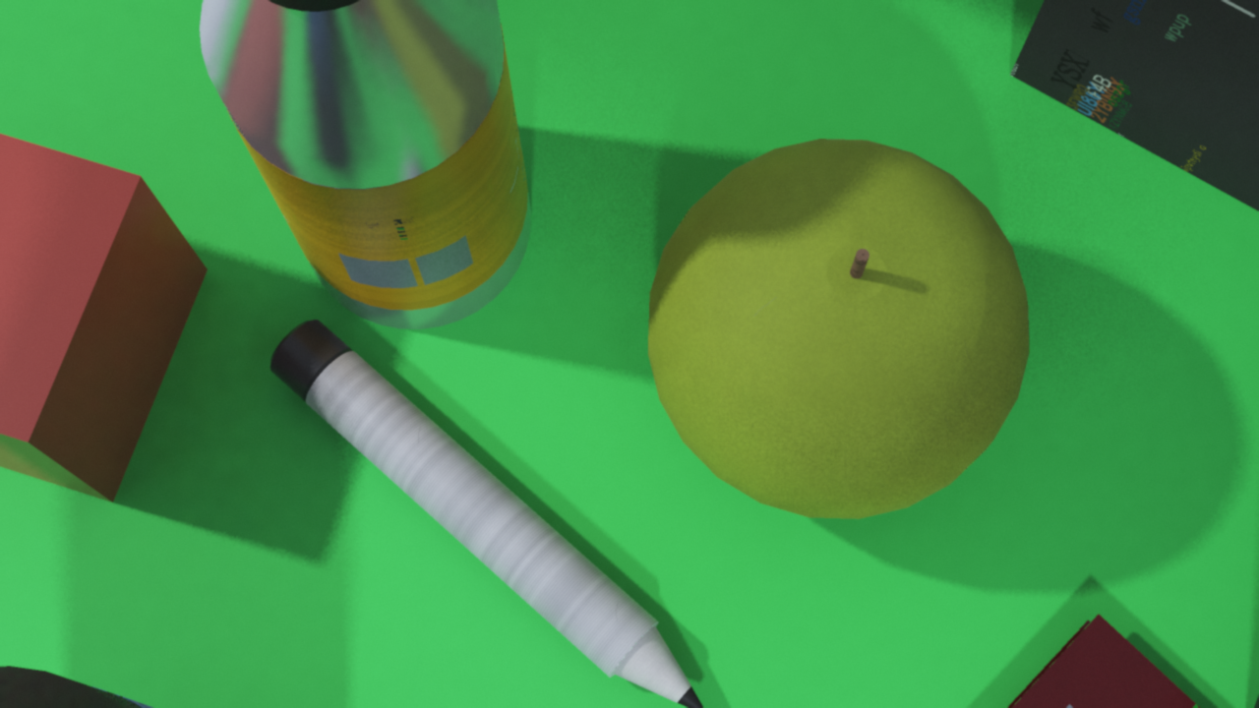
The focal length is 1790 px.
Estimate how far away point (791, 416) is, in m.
0.344
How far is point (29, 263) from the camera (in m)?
0.359
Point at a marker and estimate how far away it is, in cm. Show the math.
Location: (479, 510)
Opposite edges: (469, 549), (517, 496)
Span in pixels = √((517 − 469)² + (549 − 496)²) = 72 px
True span ≈ 1.6 cm
Distance = focal length × true span ÷ span in pixels = 1790 × 1.6 ÷ 72 = 39.8 cm
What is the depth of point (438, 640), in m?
0.396
